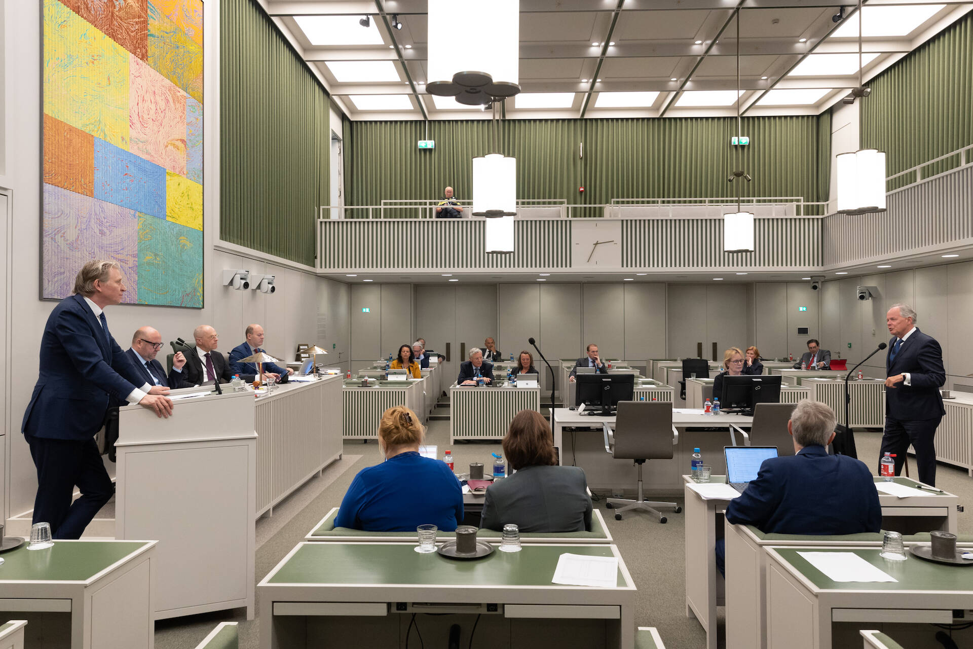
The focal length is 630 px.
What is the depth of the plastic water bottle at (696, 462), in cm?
390.0
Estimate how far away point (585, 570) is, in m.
2.17
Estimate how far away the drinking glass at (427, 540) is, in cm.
240.8
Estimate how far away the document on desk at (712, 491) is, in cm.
349.2
